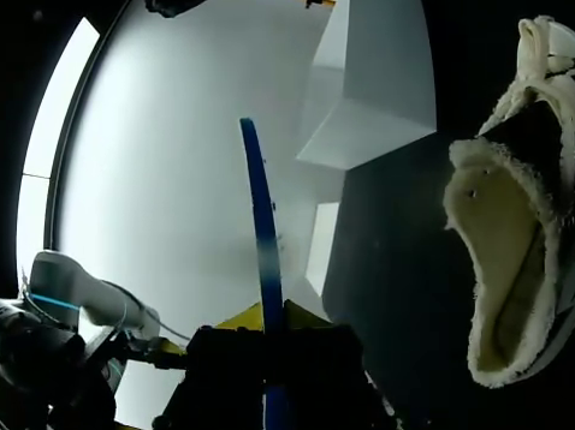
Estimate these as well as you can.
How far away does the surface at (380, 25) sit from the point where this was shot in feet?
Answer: 0.9
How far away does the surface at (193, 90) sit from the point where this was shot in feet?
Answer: 4.6
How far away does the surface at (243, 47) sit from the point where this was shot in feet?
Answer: 4.7
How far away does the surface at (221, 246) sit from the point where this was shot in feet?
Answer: 4.8
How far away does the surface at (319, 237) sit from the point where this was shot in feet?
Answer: 4.6
